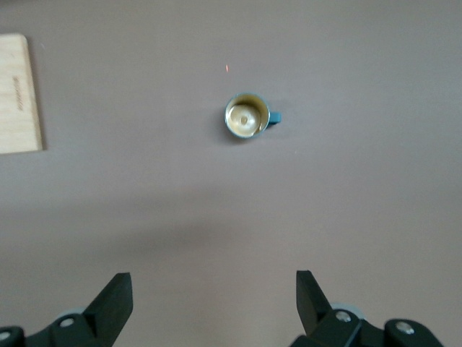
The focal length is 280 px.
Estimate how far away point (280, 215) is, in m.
0.611
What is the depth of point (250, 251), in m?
0.616
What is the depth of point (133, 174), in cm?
60.6
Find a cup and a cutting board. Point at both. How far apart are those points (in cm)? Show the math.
Cup: pixel (247, 115), depth ≈ 58.7 cm
Cutting board: pixel (19, 126), depth ≈ 59.1 cm
Difference in the image plane ≈ 48.7 cm
Depth difference = 59.1 − 58.7 = 0.4 cm
Straight-line distance = √(difference in the image plane² + depth difference²) = √(48.7² + 0.4²) = 48.7 cm
